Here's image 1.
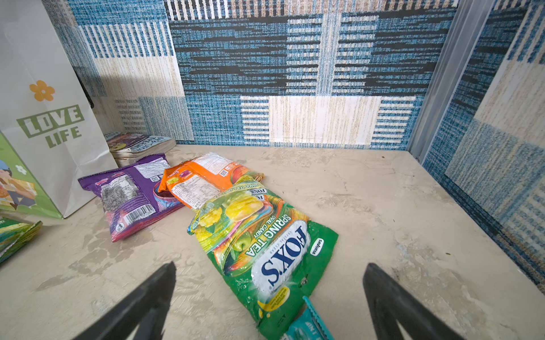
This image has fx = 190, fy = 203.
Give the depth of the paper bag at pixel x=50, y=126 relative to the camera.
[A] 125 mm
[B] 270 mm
B
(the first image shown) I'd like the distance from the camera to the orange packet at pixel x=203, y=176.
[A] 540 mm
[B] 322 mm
B
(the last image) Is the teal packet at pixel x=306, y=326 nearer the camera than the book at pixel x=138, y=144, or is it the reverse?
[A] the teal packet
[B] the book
A
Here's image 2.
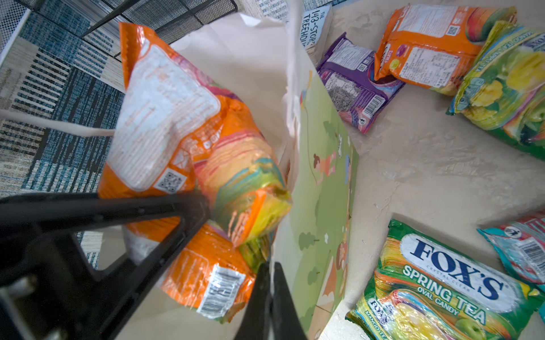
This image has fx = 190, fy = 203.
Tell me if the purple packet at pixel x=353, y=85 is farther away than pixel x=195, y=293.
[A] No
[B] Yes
B
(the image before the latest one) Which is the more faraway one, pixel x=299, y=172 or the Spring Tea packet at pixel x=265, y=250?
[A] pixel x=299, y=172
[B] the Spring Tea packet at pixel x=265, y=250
A
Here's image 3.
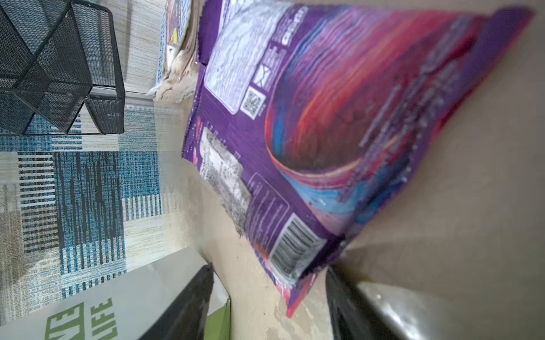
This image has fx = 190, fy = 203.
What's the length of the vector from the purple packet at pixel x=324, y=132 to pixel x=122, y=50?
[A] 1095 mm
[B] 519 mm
B
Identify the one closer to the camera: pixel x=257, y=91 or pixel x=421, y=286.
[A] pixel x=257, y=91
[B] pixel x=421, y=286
B
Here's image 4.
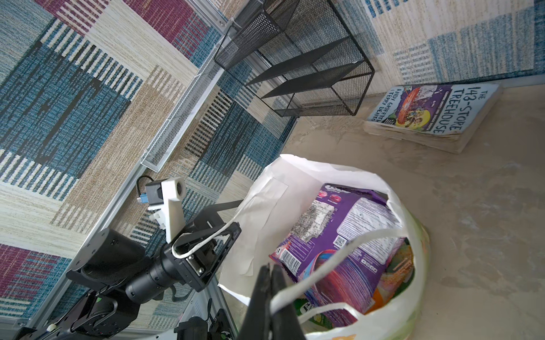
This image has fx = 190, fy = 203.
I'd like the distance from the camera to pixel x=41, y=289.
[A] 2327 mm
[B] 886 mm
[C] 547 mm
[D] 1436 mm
C
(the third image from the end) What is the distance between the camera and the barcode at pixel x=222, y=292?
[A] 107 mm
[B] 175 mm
A
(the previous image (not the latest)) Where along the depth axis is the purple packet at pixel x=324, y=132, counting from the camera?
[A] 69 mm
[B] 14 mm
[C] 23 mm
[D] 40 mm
A
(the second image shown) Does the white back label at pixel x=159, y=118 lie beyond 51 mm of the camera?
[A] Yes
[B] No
A
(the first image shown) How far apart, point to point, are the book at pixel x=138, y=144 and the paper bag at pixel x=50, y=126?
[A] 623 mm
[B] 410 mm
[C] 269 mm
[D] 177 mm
D
